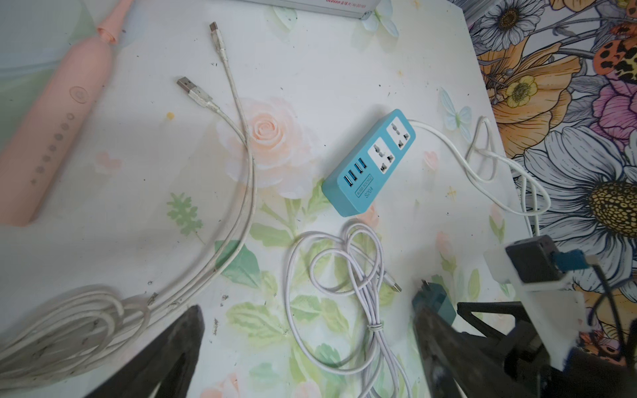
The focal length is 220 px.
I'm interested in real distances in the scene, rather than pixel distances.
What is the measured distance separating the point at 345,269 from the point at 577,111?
1.984 ft

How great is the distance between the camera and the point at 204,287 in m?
0.19

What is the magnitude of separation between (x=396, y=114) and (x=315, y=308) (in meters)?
0.25

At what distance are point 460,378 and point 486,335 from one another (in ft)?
0.93

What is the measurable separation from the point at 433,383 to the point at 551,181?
658mm

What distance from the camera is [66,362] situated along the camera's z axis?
14.5cm

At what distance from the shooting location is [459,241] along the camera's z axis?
0.37 metres

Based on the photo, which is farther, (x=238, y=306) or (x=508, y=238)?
(x=508, y=238)

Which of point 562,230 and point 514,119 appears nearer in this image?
point 562,230

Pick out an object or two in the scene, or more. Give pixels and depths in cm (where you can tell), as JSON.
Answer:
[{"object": "blue power strip", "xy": [370, 162], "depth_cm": 26.8}, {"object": "loose white USB cable", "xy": [250, 179]}, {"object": "bundled white cable", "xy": [376, 327]}]

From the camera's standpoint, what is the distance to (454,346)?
2.89 inches

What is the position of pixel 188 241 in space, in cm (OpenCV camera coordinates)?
(-10.5, 3.9, 19.1)

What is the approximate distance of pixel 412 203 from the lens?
33.2 centimetres

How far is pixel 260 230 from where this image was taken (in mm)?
221

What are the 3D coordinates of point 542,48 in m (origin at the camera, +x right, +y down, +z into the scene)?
(0.519, -0.302, 0.501)

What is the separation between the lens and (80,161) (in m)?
0.17

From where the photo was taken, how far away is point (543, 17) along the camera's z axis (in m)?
0.49

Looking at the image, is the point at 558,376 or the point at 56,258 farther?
the point at 558,376
